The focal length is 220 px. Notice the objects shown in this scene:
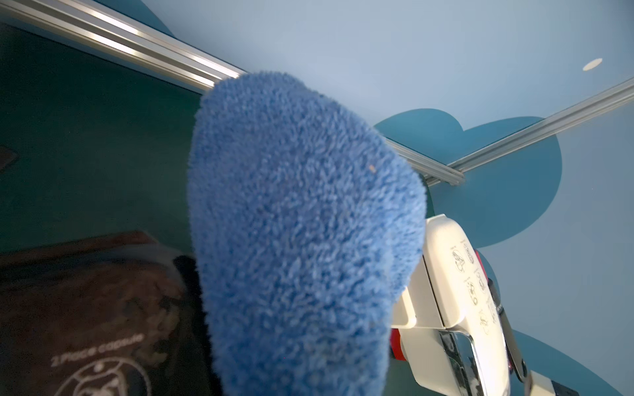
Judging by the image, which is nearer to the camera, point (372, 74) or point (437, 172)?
point (372, 74)

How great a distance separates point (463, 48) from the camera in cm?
35.0

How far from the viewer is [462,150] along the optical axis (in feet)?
2.17

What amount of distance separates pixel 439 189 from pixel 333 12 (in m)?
0.66

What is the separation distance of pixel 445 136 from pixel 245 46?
517 millimetres

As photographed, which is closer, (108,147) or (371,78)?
(108,147)

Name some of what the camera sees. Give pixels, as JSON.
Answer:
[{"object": "blue cloth", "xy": [302, 223]}]

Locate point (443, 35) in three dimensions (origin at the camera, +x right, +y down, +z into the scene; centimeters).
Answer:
(19.1, -23.2, 32.8)

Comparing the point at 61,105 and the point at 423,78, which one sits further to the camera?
the point at 423,78

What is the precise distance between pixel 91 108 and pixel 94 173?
79 mm

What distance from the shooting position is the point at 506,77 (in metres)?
0.41

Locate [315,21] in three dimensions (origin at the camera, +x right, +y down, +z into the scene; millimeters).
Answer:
(1, -231, 301)

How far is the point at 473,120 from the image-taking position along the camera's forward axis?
1.739ft

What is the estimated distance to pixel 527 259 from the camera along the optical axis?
23.25 inches

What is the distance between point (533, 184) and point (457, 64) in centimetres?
43.4

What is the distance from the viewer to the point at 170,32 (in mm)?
293

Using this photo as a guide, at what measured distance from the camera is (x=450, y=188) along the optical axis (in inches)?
29.29

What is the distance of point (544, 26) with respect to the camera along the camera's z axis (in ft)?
1.05
